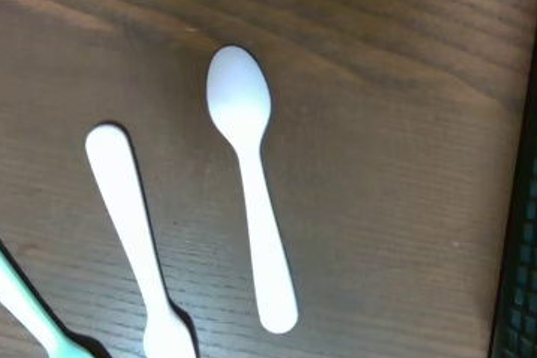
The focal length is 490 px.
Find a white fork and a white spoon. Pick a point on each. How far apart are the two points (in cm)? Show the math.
White fork: at (169, 346), depth: about 27.3 cm
White spoon: at (240, 99), depth: about 26.2 cm
Difference across the image: about 14.2 cm
Depth difference = 27.3 - 26.2 = 1.1 cm
Straight-line distance = sqrt(difference across the image^2 + depth difference^2) = sqrt(14.2^2 + 1.1^2) = 14.2 cm
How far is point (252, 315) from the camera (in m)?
0.281
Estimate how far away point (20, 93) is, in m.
0.255
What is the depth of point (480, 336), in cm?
30.0
